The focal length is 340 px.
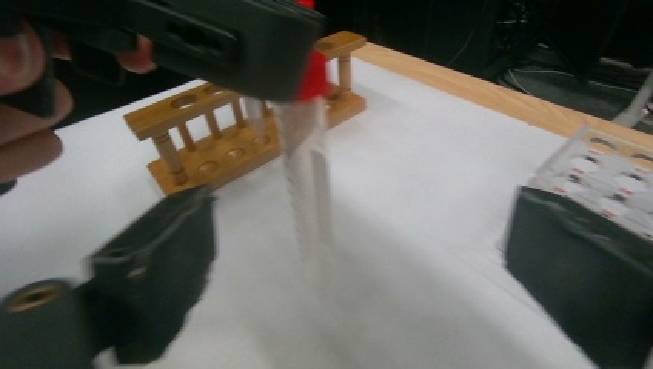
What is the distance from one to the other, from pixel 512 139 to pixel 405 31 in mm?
1291

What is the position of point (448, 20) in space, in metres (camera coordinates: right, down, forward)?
(0.506, -0.672, 1.368)

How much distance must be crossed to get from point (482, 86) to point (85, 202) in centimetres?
49.7

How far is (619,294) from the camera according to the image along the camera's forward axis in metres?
0.06

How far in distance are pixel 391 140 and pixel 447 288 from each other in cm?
17.3

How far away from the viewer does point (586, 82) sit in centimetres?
136.3

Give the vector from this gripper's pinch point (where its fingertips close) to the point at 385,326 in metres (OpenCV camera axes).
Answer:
(0.029, 0.085, 0.101)

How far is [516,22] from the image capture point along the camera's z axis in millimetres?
1545

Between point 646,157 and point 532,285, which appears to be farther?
point 646,157

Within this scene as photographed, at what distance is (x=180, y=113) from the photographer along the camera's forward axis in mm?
263

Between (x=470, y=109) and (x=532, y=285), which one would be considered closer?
(x=532, y=285)

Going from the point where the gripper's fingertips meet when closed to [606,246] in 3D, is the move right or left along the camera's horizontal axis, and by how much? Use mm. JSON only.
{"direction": "right", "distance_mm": 45}

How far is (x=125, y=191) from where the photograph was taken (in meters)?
0.33

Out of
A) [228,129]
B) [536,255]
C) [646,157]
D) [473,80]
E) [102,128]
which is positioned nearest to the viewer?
[536,255]

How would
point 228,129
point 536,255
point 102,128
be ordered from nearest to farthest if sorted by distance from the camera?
point 536,255 → point 228,129 → point 102,128

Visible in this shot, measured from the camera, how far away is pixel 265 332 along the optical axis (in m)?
0.22

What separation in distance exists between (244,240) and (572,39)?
5.959ft

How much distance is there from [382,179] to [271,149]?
115 millimetres

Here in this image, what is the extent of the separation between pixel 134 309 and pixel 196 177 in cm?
26.7

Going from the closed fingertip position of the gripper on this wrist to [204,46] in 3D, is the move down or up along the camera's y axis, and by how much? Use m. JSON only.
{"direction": "up", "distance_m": 0.041}

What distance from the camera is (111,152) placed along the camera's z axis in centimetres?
37.7

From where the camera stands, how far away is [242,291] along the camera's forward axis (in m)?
0.24

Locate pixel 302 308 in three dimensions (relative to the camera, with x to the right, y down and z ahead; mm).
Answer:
(-16, 84, 226)

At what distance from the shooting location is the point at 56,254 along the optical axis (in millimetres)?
276

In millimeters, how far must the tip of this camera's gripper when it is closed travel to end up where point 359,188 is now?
196

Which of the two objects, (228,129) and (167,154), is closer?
(167,154)

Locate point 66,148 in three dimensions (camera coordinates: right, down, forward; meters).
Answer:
(-0.304, -0.042, 0.390)
